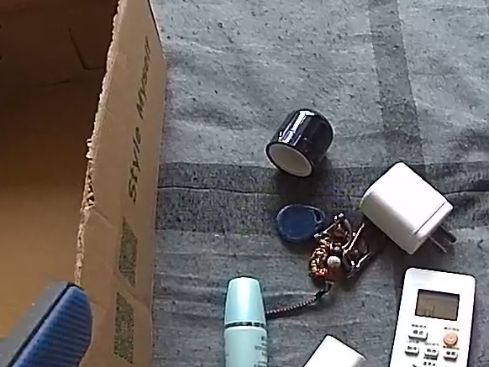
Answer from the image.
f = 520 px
Question: If you had to point to where the empty cardboard box @ 136,141 isn't, would you point left or right of centre?
Answer: right

Question: Using clock directions with 12 straight ahead, is the empty cardboard box @ 136,141 nearer 3 o'clock or 9 o'clock for someone in front of the camera facing it?
Answer: 3 o'clock

